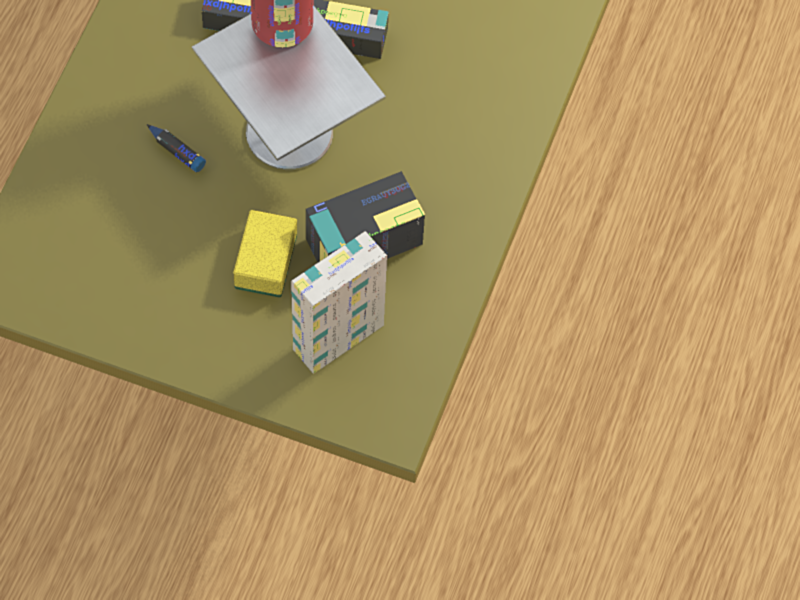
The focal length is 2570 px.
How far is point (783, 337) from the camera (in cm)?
395.8
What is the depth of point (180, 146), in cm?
301.1
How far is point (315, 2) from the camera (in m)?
3.08
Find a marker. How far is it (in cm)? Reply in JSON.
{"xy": [178, 148], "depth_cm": 301.1}
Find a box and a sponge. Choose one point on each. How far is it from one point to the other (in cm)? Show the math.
Box: pixel (368, 213), depth ≈ 291.4 cm
Sponge: pixel (265, 253), depth ≈ 292.6 cm
Gap across the image ≈ 12.6 cm
Depth gap = 292.6 − 291.4 = 1.2 cm
Straight-line distance = √(gap across the image² + depth gap²) = √(12.6² + 1.2²) = 12.7 cm
